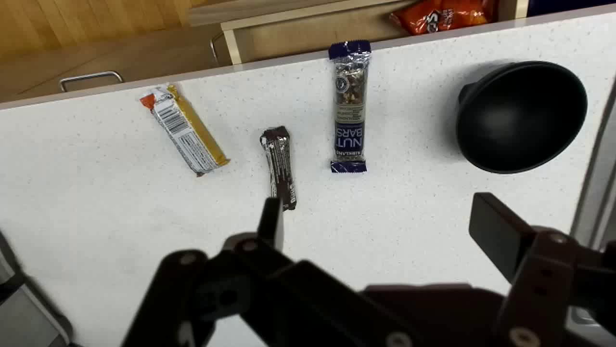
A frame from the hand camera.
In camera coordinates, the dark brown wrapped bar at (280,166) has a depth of 44 centimeters.
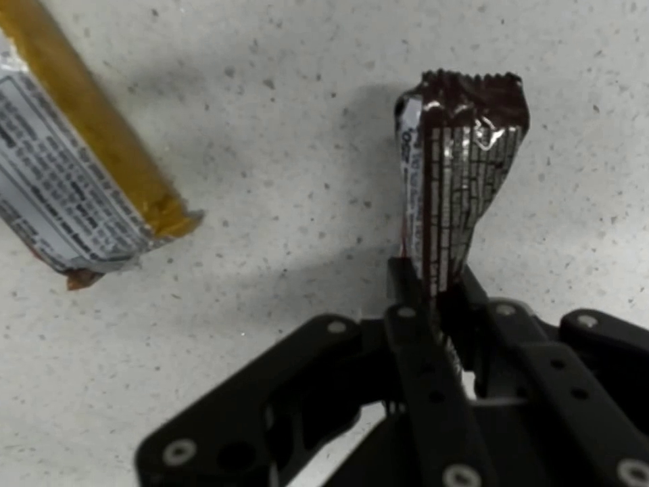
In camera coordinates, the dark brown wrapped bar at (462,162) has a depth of 13 centimeters.
